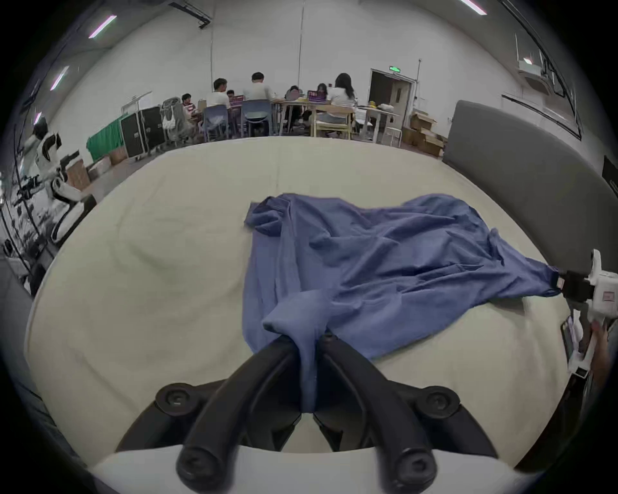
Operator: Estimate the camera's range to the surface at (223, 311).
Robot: 207 millimeters
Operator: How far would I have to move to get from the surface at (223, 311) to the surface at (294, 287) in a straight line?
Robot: 97 millimeters
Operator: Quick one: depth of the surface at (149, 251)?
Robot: 267 millimeters
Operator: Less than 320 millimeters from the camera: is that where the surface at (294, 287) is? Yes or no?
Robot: Yes
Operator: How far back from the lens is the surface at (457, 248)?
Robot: 271 millimeters
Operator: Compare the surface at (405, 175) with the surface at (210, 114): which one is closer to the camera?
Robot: The surface at (405, 175)
